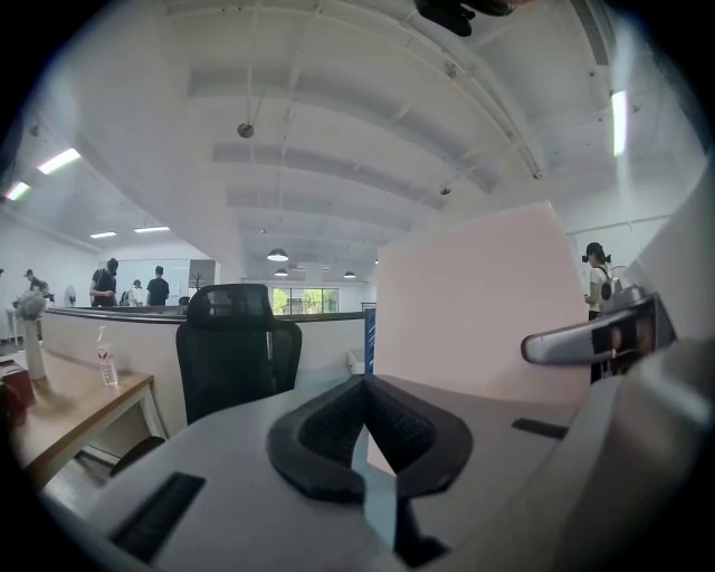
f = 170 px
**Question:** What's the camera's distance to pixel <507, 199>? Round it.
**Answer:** 8 ft

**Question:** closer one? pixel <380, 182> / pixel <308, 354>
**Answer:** Pixel <308, 354>

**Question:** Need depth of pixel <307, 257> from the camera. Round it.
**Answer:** 18 ft

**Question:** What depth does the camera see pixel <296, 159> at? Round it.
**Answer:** 8 ft

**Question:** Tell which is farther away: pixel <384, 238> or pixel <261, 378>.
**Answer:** Pixel <384, 238>

